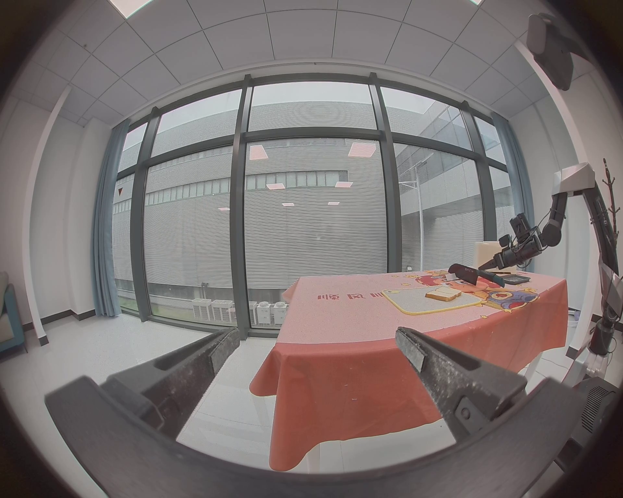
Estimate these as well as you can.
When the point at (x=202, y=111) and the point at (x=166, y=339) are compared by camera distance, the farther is the point at (x=202, y=111).
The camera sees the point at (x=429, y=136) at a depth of 1.52 m.
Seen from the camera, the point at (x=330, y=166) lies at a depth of 1.57 m.
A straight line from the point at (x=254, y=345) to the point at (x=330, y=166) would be 1.87 m long.
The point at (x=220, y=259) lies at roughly 1.58 m from the camera.
